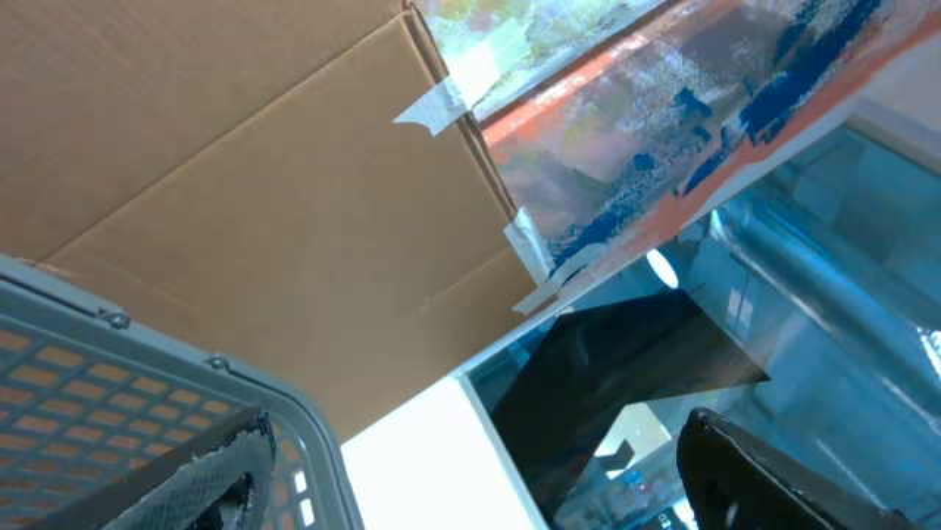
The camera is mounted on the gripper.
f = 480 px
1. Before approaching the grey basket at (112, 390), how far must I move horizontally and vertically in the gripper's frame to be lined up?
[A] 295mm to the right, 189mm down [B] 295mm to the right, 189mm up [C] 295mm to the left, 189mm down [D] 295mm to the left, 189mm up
C
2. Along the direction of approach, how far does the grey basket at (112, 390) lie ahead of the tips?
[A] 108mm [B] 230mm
B
